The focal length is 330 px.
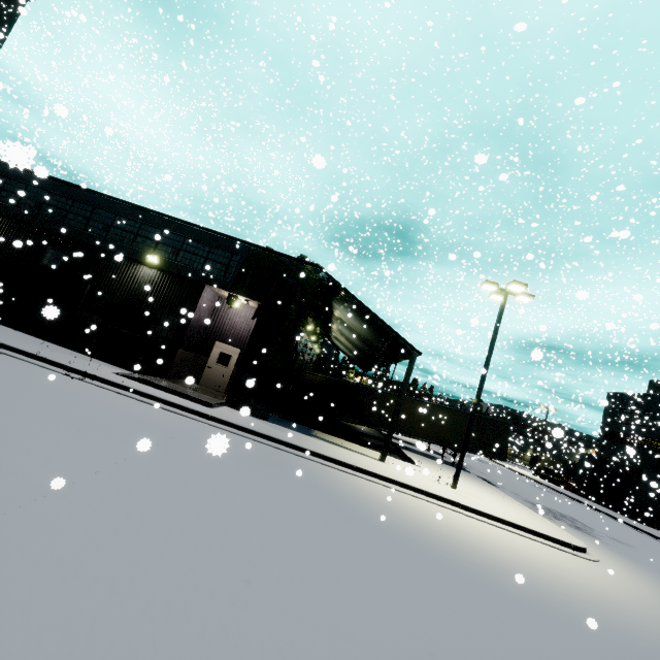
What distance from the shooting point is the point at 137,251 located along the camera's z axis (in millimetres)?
16766

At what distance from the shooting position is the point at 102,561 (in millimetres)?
3842

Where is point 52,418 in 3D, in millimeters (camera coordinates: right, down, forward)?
(-6372, 2022, 7566)

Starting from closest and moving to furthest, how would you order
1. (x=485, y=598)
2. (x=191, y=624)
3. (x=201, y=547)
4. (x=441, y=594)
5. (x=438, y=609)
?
(x=191, y=624) → (x=201, y=547) → (x=438, y=609) → (x=441, y=594) → (x=485, y=598)

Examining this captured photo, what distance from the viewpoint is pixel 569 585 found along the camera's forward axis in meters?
8.56

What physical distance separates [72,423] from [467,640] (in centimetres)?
881

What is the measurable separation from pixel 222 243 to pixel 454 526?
15.5 m

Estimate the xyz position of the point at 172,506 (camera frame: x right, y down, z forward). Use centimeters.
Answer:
(-265, 298, 557)

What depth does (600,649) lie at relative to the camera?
585 centimetres

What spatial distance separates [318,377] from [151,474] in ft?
57.8

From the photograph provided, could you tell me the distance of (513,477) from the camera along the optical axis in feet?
113

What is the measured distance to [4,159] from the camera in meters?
1.44

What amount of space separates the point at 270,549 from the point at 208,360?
14.0 m

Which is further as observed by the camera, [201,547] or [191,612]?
[201,547]

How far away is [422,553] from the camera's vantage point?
7.27 metres

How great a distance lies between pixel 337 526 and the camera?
23.4ft

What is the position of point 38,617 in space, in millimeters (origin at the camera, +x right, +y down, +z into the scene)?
(-2595, 2558, 2939)

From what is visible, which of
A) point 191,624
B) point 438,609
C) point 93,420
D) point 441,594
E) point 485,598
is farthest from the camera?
point 93,420

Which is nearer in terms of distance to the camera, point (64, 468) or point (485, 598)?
point (64, 468)

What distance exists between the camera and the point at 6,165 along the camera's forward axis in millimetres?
17500

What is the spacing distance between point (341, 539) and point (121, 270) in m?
16.3

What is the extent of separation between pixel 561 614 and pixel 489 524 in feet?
17.8
